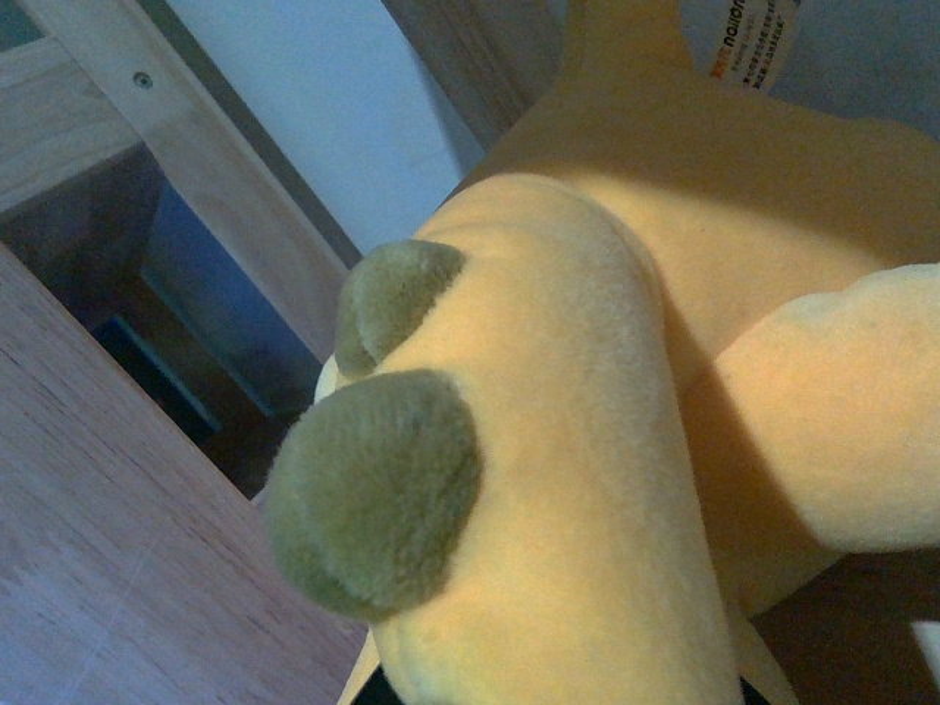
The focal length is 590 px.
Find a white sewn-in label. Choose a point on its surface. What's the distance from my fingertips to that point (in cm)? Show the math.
Where the fingertips would meet: pixel (515, 490), depth ≈ 10.0 cm
White sewn-in label: pixel (752, 33), depth ≈ 16.3 cm
Ahead = object depth − fingertip depth = 16.3 − 10.0 = 6.3 cm
Right of the fingertips ≈ 7.2 cm
Down from the fingertips ≈ -11.4 cm
Straight-line distance = √(ahead² + right² + down²) = √(6.3² + 7.2² + (-11.4)²) = 14.9 cm
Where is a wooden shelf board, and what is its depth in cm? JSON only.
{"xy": [103, 530], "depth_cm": 14.3}
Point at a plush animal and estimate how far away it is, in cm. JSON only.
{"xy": [589, 483], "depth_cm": 5.9}
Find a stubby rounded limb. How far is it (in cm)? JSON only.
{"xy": [836, 425], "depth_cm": 9.5}
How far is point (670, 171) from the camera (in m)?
0.121
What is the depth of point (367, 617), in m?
0.056
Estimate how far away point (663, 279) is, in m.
0.107
